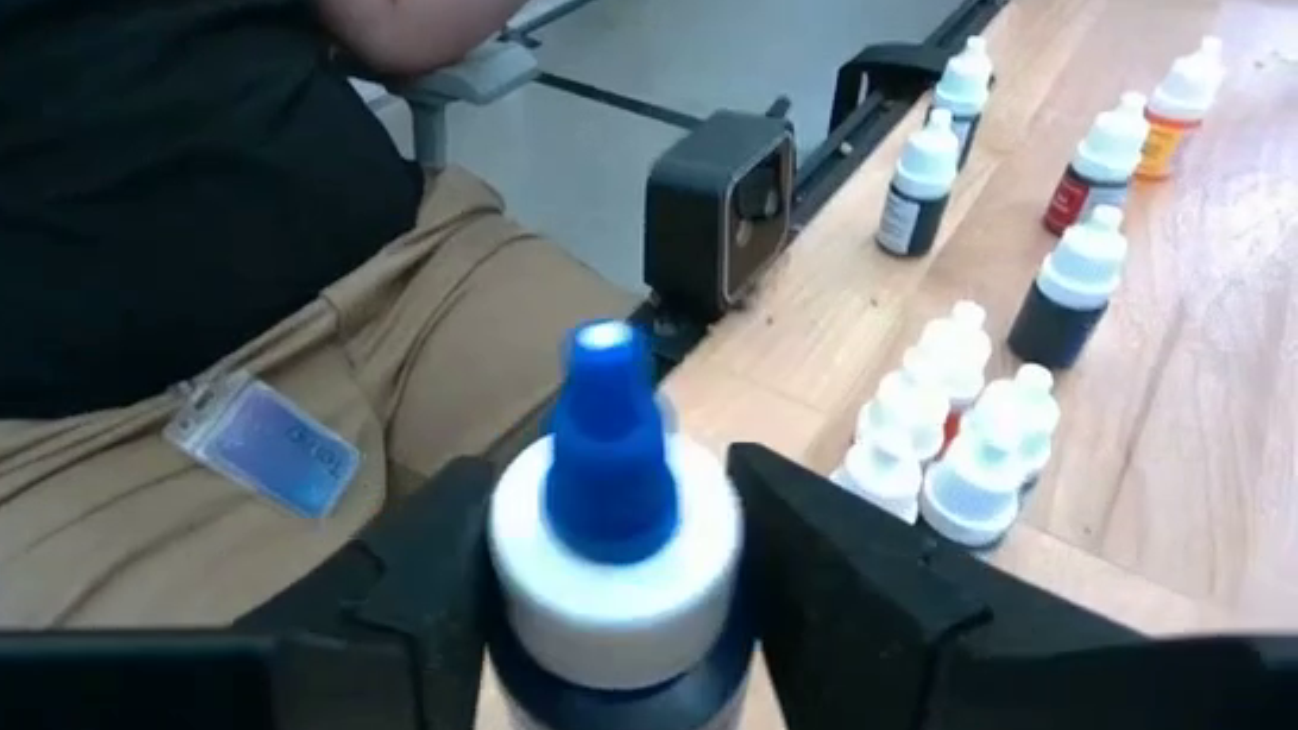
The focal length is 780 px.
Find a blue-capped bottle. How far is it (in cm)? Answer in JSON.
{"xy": [619, 633], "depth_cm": 8.0}
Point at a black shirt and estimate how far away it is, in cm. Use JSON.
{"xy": [91, 170], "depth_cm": 43.6}
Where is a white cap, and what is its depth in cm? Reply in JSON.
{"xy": [1189, 86], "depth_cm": 26.6}
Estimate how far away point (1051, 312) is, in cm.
21.1
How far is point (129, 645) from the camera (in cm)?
3.6
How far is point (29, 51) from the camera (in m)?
0.414
